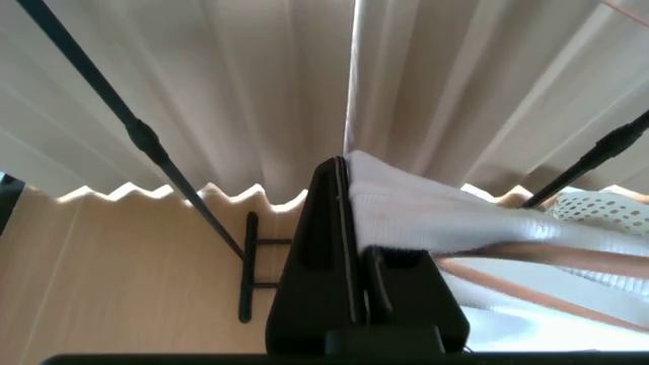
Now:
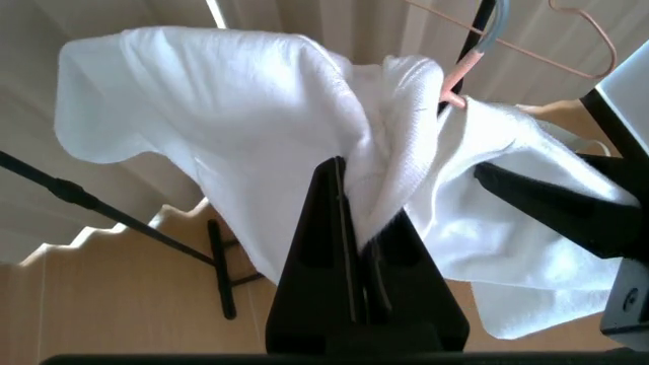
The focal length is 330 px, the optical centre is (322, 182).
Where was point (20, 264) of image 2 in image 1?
[57, 199]
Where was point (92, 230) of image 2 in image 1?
[133, 188]
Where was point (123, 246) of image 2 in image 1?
[157, 213]
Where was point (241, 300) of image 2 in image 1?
[260, 305]
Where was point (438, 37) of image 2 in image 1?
[571, 83]
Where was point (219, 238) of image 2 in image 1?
[256, 234]
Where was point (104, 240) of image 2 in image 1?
[141, 202]
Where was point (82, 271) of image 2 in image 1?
[111, 225]
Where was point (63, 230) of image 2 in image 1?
[107, 178]
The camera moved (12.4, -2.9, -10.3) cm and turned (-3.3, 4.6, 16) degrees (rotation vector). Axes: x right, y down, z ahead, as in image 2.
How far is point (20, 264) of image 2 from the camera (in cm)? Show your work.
Match in image 1: (57, 199)
Lens distortion: small
Corrected for the turn = (57, 199) rotated by (3.3, -4.6, -16) degrees = (27, 261)
Disparity in x = 27 - 20 = 7 px, too small to triangulate
Depth ≈ 144.1 cm
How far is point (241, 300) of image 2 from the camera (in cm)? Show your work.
Match in image 1: (260, 305)
Lens distortion: small
Corrected for the turn = (260, 305) rotated by (3.3, -4.6, -16) degrees = (268, 301)
Disparity in x = 268 - 241 = 27 px
Pixels from centre = 268 - 322 = -54 px
Depth = (focal length · move right - pixels from centre · move ahead) / disparity = (330 · 12.4 - (-54) · (-10.3)) / 27 = (4092 - 556.2) / 27 = 3535.8 / 27 = 131.0 cm
